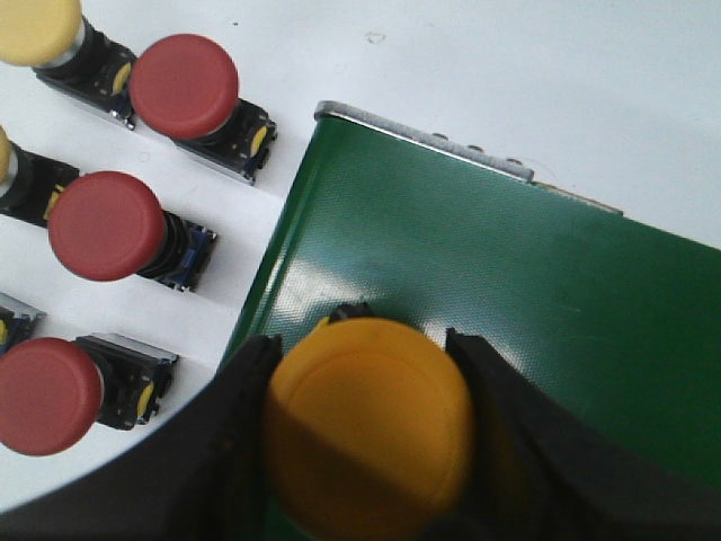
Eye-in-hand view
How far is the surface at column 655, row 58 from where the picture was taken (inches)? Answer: The surface at column 655, row 58 sits about 10.6 inches away.
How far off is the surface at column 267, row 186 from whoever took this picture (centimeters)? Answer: I'd estimate 26.6 centimeters.
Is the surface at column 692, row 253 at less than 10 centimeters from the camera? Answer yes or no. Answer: No.
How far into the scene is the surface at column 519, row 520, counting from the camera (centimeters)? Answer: I'd estimate 8.0 centimeters.
